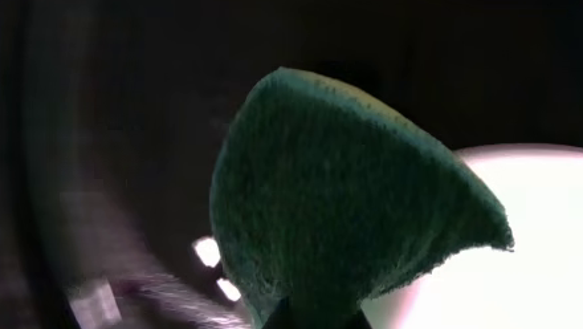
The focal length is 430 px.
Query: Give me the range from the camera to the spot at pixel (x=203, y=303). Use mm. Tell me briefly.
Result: The spot at pixel (x=203, y=303) sits 159 mm from the camera.
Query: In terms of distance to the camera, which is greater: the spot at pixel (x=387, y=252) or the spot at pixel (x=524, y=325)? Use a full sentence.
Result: Of the spot at pixel (x=387, y=252) and the spot at pixel (x=524, y=325), the camera is farther from the spot at pixel (x=524, y=325).
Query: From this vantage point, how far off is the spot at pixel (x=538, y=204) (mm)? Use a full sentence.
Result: Relative to the camera, the spot at pixel (x=538, y=204) sits at a depth of 139 mm.
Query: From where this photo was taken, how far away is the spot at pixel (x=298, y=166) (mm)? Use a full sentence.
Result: From the lens, the spot at pixel (x=298, y=166) is about 89 mm away.
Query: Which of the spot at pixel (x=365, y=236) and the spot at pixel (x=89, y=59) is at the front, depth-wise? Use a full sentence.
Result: Weighing the spot at pixel (x=365, y=236) against the spot at pixel (x=89, y=59) for camera distance, the nearer is the spot at pixel (x=365, y=236).
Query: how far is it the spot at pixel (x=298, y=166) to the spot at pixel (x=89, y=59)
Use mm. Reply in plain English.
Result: Straight-line distance, the spot at pixel (x=298, y=166) to the spot at pixel (x=89, y=59): 99 mm.
